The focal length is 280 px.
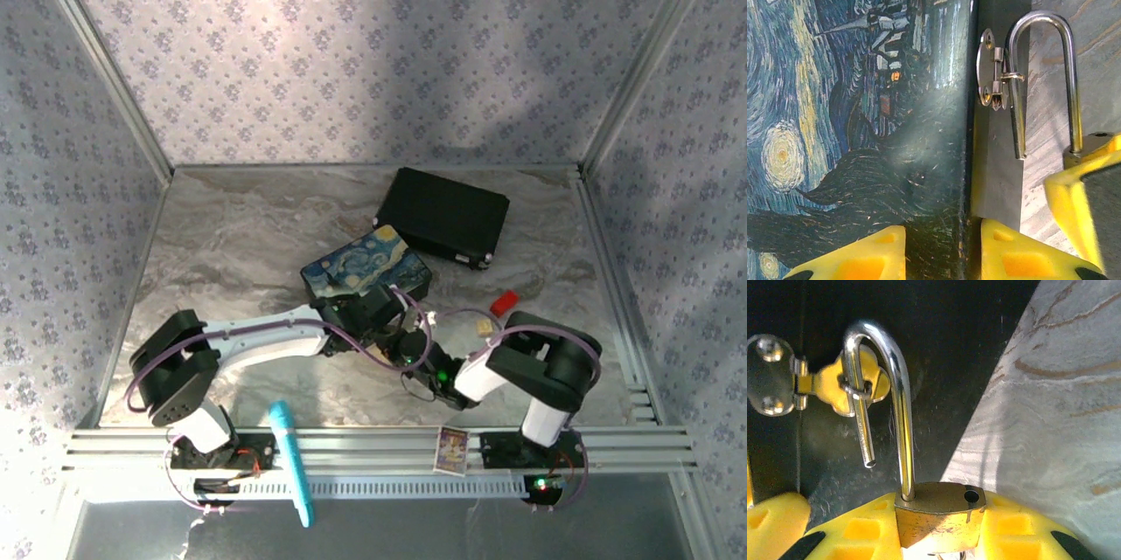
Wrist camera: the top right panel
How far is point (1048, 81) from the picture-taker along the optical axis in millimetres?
145

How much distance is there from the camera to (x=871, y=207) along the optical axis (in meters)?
0.10

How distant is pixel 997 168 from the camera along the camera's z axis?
9.9 cm

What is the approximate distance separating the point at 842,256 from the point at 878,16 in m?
0.07

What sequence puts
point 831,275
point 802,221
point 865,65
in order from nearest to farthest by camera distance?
point 831,275 → point 865,65 → point 802,221

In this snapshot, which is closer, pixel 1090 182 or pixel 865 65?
pixel 1090 182

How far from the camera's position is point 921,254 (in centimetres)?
8.7

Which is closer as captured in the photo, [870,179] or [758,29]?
[870,179]

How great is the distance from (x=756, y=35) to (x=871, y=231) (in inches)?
4.13

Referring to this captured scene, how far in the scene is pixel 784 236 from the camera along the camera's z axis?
0.12 metres

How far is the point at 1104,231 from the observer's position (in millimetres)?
76

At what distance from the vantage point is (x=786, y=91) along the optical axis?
11.9cm

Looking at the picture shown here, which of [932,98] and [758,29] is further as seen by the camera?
[758,29]

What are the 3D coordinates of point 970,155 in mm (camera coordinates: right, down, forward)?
(10, 4, 79)

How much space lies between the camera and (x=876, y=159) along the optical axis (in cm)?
9.6

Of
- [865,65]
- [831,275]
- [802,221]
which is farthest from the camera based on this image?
[802,221]

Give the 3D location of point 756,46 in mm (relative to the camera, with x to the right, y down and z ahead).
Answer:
(-83, -44, 128)

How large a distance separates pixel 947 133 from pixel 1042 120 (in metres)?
0.09

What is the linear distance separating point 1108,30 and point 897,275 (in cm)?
14.2

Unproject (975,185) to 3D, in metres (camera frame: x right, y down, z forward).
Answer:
(0.012, 0.013, 0.082)

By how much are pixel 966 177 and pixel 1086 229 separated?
0.04 meters

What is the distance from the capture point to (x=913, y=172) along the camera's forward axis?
0.09 metres

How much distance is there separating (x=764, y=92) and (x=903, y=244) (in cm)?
10.0
